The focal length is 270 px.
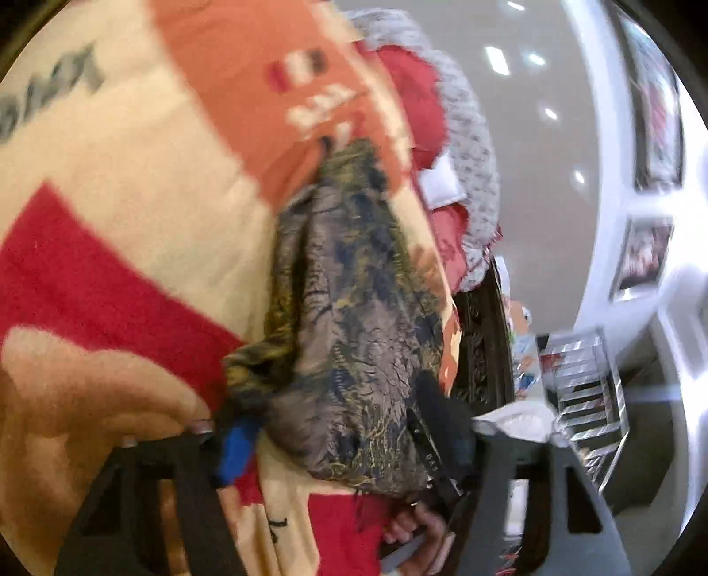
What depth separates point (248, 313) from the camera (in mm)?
142

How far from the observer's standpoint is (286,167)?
16.9cm

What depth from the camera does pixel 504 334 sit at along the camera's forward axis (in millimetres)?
1208

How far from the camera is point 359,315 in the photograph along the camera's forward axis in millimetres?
215

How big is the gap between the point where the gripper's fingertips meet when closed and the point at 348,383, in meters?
0.057

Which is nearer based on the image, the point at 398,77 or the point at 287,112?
the point at 287,112

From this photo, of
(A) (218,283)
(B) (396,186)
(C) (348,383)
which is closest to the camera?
(A) (218,283)

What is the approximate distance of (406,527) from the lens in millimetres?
226

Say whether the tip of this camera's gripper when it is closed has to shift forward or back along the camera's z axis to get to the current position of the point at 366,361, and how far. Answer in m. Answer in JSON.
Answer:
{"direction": "forward", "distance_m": 0.084}

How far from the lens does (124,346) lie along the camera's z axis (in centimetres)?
7.9

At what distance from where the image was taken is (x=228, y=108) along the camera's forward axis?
12.2 centimetres

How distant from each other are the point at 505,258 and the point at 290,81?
1707 millimetres

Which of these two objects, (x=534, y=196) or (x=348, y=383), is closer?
(x=348, y=383)

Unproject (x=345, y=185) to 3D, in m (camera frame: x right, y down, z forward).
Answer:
(0.003, -0.103, 0.224)

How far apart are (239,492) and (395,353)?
8.05 inches

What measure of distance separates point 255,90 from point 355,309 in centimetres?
18.3

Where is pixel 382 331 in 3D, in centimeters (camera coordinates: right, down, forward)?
(3.7, 2.7, 25.1)

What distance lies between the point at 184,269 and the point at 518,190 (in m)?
1.529

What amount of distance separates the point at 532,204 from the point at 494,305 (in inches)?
24.62

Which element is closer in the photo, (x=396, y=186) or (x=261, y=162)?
(x=261, y=162)

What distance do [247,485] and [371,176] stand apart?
0.283 meters

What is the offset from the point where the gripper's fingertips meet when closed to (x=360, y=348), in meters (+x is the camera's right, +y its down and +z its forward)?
(0.014, 0.001, 0.079)

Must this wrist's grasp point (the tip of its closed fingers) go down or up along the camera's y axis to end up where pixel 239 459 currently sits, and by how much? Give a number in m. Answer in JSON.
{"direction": "down", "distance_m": 0.019}

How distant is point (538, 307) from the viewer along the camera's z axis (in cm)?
175.8

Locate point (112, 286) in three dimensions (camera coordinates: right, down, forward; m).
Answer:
(-0.088, -0.006, 0.076)

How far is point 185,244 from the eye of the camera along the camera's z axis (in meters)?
0.109

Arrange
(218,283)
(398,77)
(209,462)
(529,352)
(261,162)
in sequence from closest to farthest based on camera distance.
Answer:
(209,462), (218,283), (261,162), (398,77), (529,352)
